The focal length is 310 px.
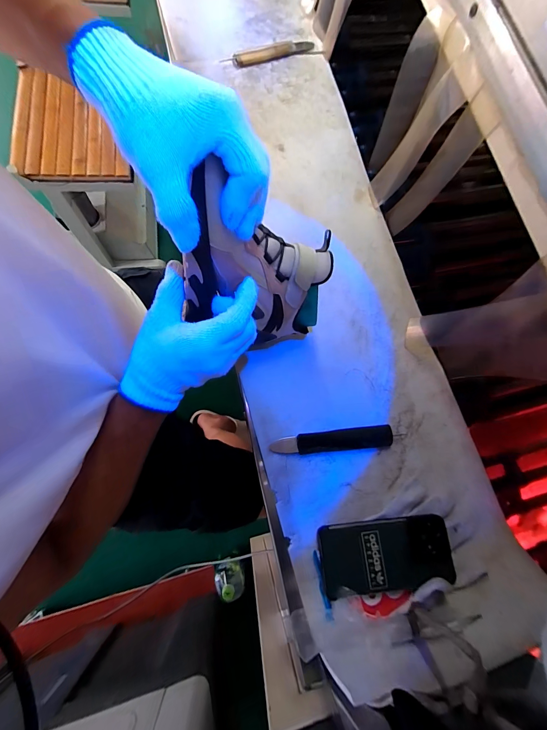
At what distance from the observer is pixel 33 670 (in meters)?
0.69

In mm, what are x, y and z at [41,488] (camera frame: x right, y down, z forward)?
(-179, 95, 236)

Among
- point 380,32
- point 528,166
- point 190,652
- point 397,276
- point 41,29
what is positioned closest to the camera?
point 41,29

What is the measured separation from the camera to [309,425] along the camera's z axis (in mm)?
422

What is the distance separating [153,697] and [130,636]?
12.22 inches

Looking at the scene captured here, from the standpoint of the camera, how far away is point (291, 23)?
609 mm

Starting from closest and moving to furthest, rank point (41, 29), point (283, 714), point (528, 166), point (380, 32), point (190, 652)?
1. point (41, 29)
2. point (528, 166)
3. point (283, 714)
4. point (190, 652)
5. point (380, 32)

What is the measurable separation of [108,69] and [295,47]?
1.897ft

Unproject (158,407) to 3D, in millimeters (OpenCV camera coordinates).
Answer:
(-127, 47, 340)

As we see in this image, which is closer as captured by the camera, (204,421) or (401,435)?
(401,435)

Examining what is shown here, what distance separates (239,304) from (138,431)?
185mm

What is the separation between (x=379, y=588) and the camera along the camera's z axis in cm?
36.7

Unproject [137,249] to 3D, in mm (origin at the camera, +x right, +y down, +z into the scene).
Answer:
(-460, -391, 1039)

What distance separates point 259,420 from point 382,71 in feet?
2.60

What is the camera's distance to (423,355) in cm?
46.5

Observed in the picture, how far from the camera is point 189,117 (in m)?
0.22

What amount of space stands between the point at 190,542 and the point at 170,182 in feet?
3.47

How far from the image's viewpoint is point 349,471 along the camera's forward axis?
16.45 inches

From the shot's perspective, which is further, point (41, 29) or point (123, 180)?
point (123, 180)

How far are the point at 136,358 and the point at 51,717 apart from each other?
27.30 inches

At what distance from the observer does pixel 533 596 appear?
363mm

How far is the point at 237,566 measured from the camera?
2.923 feet

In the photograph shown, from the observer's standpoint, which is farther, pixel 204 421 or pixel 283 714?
pixel 204 421
